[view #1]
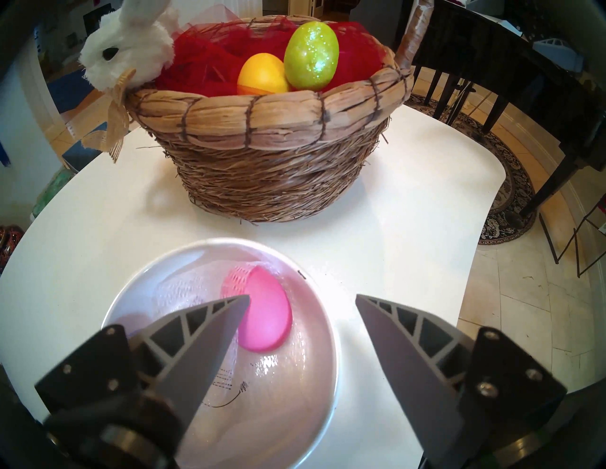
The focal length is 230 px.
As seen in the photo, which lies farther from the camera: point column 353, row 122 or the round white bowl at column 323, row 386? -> point column 353, row 122
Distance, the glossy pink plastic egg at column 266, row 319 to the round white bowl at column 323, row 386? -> 4.6 centimetres
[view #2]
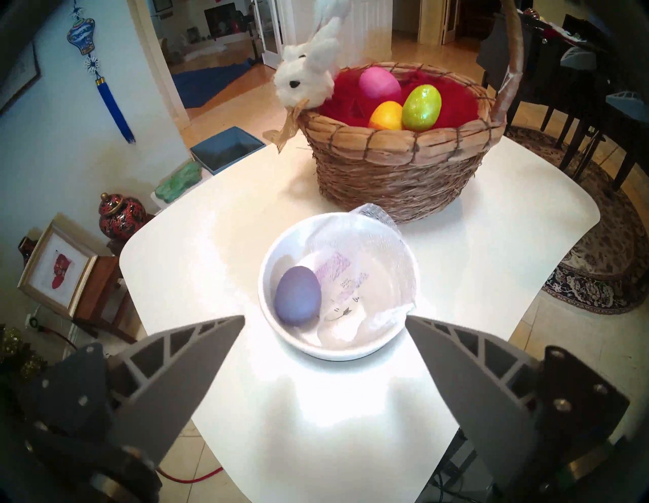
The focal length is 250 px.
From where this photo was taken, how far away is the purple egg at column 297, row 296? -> 20.8 centimetres
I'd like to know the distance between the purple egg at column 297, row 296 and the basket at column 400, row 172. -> 15.1 centimetres
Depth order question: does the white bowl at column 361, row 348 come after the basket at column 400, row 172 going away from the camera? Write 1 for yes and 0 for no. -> 0
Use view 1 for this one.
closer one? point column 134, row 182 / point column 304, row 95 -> point column 304, row 95
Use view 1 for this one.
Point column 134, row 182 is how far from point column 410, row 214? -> 30.8 centimetres
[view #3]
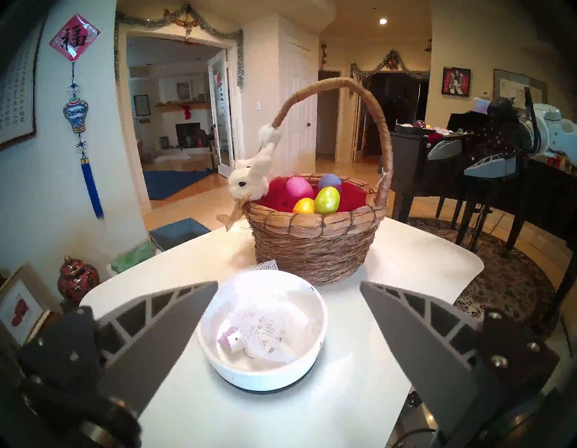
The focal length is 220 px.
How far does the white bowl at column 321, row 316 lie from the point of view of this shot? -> 23.3 centimetres
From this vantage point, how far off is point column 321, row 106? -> 473.8 centimetres
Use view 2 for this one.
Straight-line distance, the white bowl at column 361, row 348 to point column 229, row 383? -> 13.1 centimetres
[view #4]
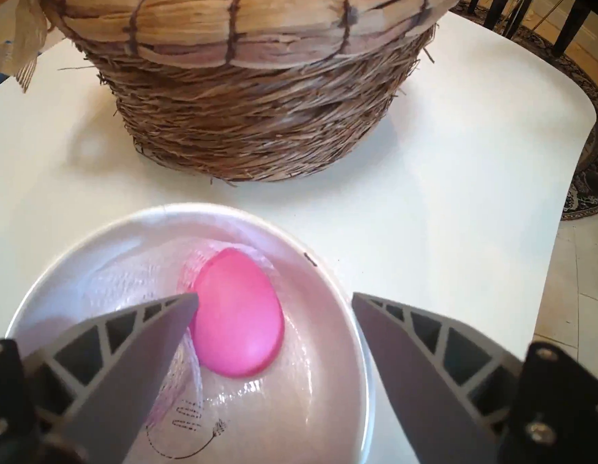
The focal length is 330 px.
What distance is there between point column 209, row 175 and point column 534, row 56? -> 36.9 centimetres
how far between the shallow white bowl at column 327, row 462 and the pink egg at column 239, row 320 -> 5.7 centimetres
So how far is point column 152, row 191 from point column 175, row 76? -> 9.7 centimetres
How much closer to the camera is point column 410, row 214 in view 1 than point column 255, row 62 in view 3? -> 248.8 centimetres
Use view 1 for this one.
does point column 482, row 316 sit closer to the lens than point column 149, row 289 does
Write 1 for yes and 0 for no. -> 0
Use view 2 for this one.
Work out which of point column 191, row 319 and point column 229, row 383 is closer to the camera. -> point column 229, row 383
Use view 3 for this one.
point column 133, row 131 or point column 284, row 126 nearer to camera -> point column 133, row 131
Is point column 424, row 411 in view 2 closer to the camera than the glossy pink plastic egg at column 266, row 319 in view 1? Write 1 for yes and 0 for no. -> 0
